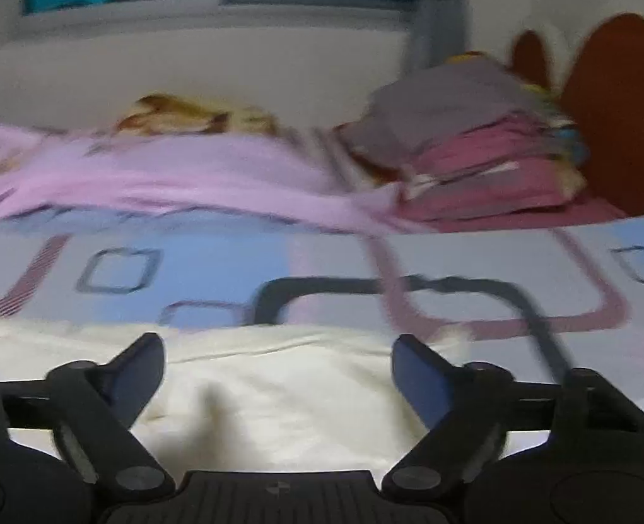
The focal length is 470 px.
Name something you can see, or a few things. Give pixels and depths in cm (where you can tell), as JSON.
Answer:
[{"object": "patterned bedsheet", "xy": [216, 273], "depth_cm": 41.8}, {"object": "red headboard", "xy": [620, 96], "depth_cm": 108.1}, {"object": "cream garment", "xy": [267, 393]}]

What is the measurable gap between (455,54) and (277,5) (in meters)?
0.693

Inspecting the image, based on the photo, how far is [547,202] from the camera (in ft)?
3.728

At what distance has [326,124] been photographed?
5.714ft

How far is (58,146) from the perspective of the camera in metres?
0.680

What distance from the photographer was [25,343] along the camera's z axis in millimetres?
263

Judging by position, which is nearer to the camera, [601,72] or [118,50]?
[601,72]

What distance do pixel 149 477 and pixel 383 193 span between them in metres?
0.794

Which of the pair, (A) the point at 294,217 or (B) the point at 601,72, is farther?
(B) the point at 601,72

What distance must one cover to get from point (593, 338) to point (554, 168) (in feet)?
3.137

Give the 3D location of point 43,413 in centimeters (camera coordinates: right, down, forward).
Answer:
(-5.3, 3.0, 7.6)

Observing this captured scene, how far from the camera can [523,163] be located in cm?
114.1

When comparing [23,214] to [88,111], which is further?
[88,111]

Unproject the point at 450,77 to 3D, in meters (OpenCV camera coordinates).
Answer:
(0.419, -0.577, 1.388)

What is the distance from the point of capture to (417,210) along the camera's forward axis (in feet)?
3.726

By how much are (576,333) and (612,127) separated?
1.075 m

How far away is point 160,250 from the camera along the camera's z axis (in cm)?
44.3

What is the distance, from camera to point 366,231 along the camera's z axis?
2.093ft
